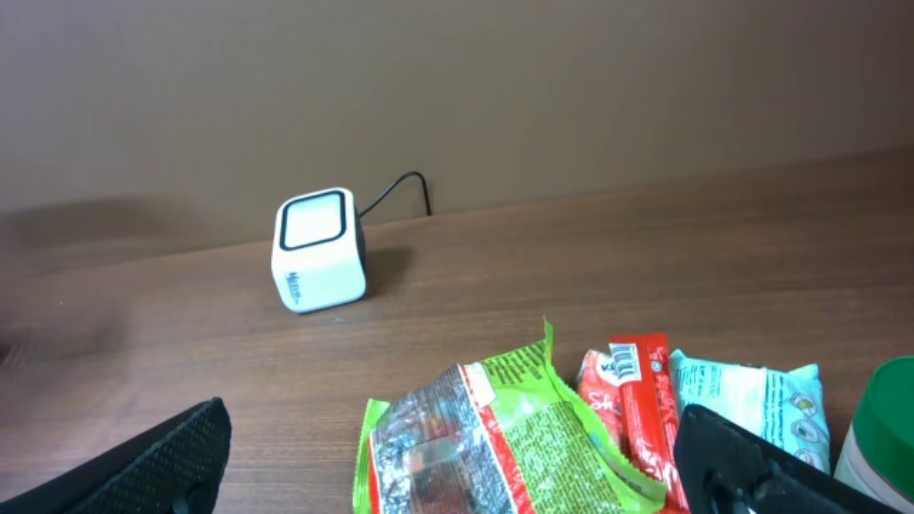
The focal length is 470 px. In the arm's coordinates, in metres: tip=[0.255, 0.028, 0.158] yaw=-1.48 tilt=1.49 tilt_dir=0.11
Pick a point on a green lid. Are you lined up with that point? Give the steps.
Green lid: pixel (883, 420)
Going straight down, the gripper lands: below the image
Gap right in the image ≈ 0.139 m
Gap up in the image ≈ 0.051 m
Image right, in the arm's axes = (cos(yaw), sin(yaw)) = (cos(-1.48), sin(-1.48)) = (0.091, -0.996)
Image up, in the arm's axes = (-sin(yaw), cos(yaw)) = (0.996, 0.091)
Move = gap right × image right + gap up × image up = 0.139 × (0.091, -0.996) + 0.051 × (0.996, 0.091) = (0.063, -0.134) m
Goal = tip + move = (0.255, 0.028) + (0.063, -0.134) = (0.318, -0.106) m
Distance to move = √(0.063² + (-0.134)²) = 0.148 m
Lined up (within 0.02 m)? 0.148 ≥ 0.02, so no
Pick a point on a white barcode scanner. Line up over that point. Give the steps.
White barcode scanner: pixel (319, 240)
Going straight down, the gripper lands: below the image
Gap right in the image ≈ -0.164 m
Gap up in the image ≈ 0.354 m
Image right, in the arm's axes = (cos(yaw), sin(yaw)) = (cos(-1.48), sin(-1.48)) = (0.091, -0.996)
Image up, in the arm's axes = (-sin(yaw), cos(yaw)) = (0.996, 0.091)
Move = gap right × image right + gap up × image up = -0.164 × (0.091, -0.996) + 0.354 × (0.996, 0.091) = (0.338, 0.196) m
Goal = tip + move = (0.255, 0.028) + (0.338, 0.196) = (0.593, 0.224) m
Distance to move = √(0.338² + 0.196²) = 0.391 m
Lined up to begin with (within 0.02 m)? 0.391 ≥ 0.02, so no
